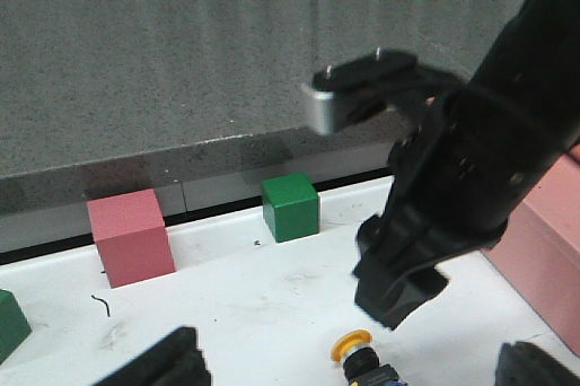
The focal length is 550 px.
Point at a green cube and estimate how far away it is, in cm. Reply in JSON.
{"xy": [289, 194], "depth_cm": 55.6}
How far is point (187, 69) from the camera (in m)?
0.652
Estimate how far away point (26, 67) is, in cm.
63.4
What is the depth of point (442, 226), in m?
0.275
